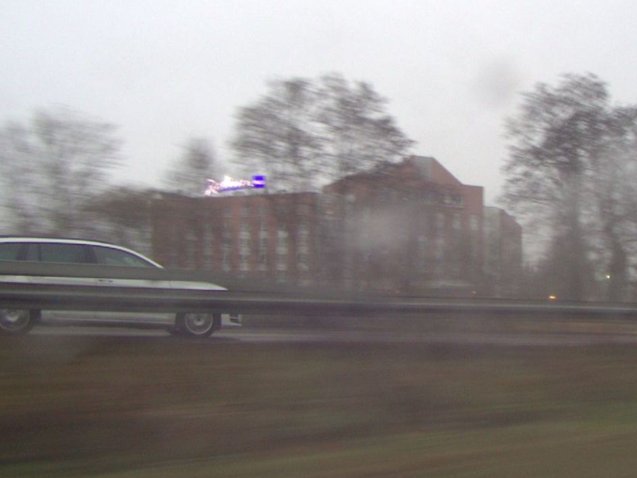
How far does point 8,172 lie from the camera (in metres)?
45.6

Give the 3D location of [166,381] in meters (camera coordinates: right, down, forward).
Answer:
(-1.62, 1.47, 7.19)

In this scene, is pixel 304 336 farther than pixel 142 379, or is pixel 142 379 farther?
pixel 304 336

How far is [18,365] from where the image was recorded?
709 centimetres

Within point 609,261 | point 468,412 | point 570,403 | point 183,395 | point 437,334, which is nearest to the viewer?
point 183,395

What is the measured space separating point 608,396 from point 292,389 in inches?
180

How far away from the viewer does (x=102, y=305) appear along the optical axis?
8.27 meters

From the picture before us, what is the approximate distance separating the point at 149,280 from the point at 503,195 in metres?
57.2

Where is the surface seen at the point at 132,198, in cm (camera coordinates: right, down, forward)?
(-1006, -205, 3734)

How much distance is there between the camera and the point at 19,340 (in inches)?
295

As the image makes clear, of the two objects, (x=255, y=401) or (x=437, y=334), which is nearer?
(x=255, y=401)

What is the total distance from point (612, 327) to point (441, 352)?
3706 millimetres

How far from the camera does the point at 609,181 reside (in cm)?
4722

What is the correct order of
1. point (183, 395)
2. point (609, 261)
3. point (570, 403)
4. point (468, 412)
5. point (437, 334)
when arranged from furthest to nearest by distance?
1. point (609, 261)
2. point (437, 334)
3. point (570, 403)
4. point (468, 412)
5. point (183, 395)

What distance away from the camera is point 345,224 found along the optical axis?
162ft

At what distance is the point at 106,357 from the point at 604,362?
729cm

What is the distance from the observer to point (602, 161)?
47182 mm

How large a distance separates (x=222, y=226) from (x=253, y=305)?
29.5m

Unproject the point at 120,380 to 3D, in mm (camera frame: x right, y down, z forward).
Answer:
(-2056, 1426, 7024)

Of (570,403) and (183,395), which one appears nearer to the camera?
(183,395)

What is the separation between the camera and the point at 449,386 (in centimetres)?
826

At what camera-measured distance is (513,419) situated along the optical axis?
7877 mm

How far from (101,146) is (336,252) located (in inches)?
692
